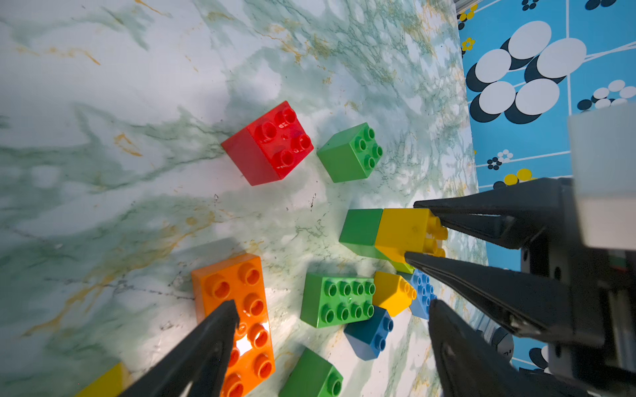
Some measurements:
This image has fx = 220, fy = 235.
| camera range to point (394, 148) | 0.287 m |
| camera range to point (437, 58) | 0.434 m |
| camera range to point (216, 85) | 0.140 m |
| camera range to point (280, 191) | 0.166 m |
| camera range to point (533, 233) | 0.142 m |
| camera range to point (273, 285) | 0.155 m |
